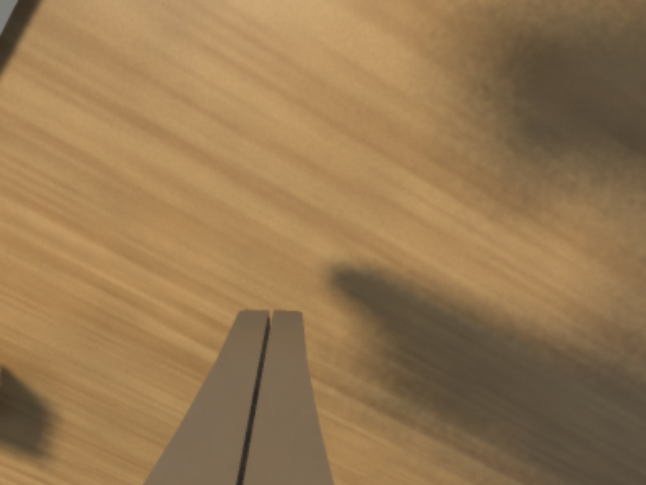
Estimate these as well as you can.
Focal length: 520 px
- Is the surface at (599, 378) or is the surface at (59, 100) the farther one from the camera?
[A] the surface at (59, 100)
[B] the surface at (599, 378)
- B
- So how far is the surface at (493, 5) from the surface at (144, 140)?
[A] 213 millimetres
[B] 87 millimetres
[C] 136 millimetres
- B
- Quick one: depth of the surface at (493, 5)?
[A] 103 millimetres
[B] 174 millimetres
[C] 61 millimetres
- A
